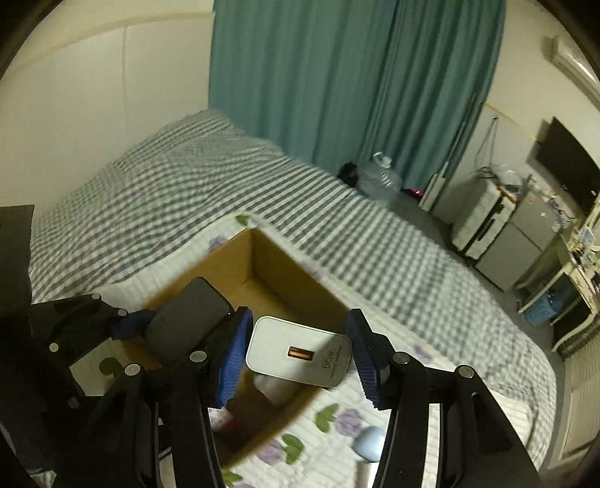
The estimated depth of the surface at x=128, y=326 from the camera is 12.5 centimeters.
Checking the surface at x=411, y=136 against the surface at x=327, y=216, the farther from the camera turns out to be the surface at x=411, y=136.
Of the surface at x=347, y=164 and the surface at x=433, y=251, the more distant from the viewpoint is the surface at x=347, y=164.
In camera coordinates, the surface at x=218, y=437 has a depth of 20.1 centimeters.
Relative to the camera, the surface at x=423, y=128 sits at a depth of 158.7 centimeters.
The vector from the surface at x=327, y=216 to the surface at x=218, y=437 has a length of 42.6 centimeters.
